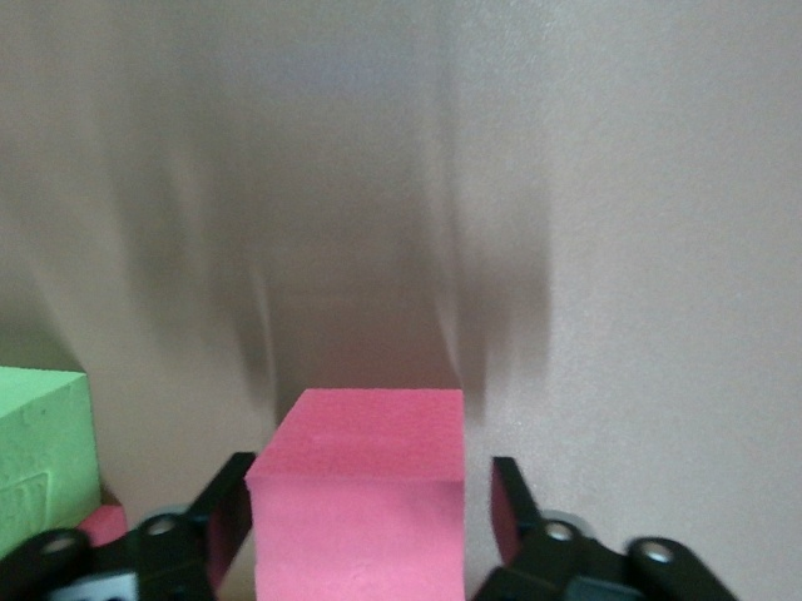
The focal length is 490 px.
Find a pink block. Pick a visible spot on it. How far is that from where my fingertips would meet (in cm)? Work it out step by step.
Where the fingertips would meet: pixel (374, 489), depth ≈ 16.4 cm
Pink block: pixel (357, 481), depth ≈ 12.2 cm
Forward = object depth − fingertip depth = 12.2 − 16.4 = -4.2 cm
Right of the fingertips ≈ -0.2 cm
Down from the fingertips ≈ -1.8 cm
Total distance = √(forward² + right² + down²) = √((-4.2)² + (-0.2)² + (-1.8)²) = 4.6 cm
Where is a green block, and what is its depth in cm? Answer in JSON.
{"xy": [48, 456], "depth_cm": 17.6}
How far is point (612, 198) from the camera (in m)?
0.158
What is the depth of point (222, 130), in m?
0.164
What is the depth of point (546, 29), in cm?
14.8
